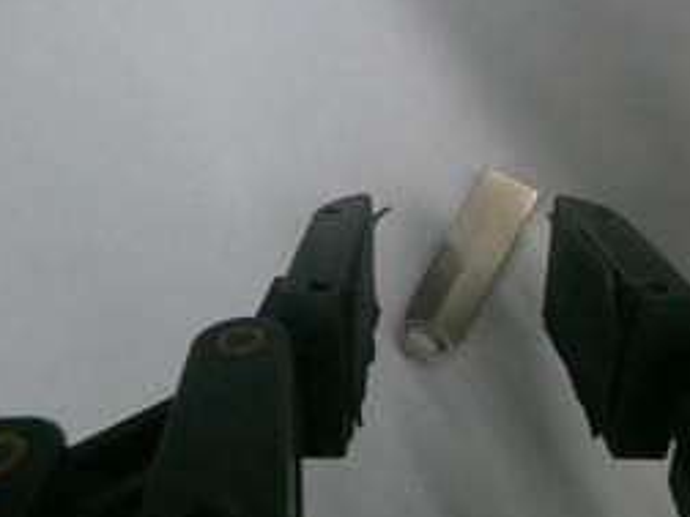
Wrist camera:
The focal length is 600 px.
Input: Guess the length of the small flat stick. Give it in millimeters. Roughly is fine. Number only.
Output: 40
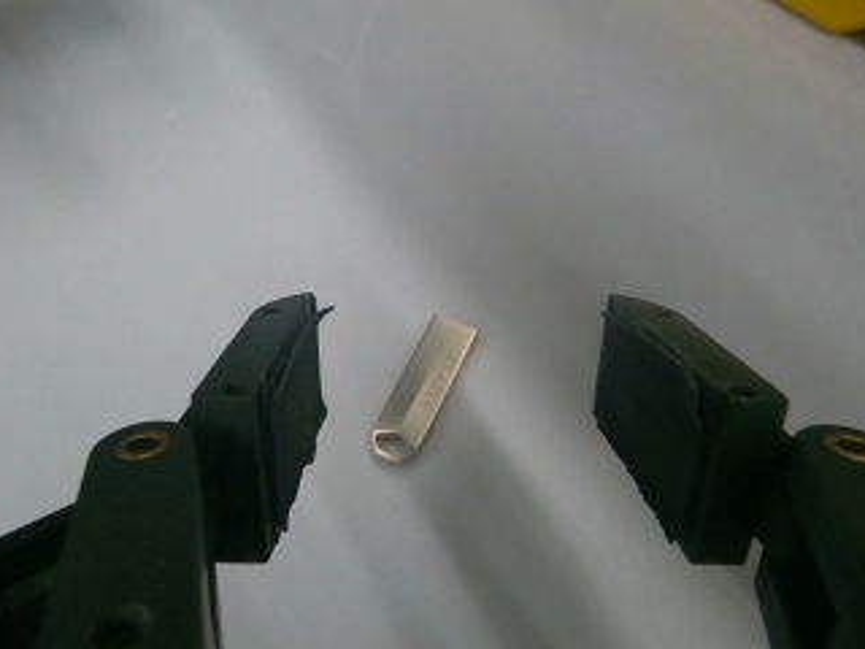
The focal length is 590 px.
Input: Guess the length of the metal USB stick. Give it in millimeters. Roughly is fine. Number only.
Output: 39
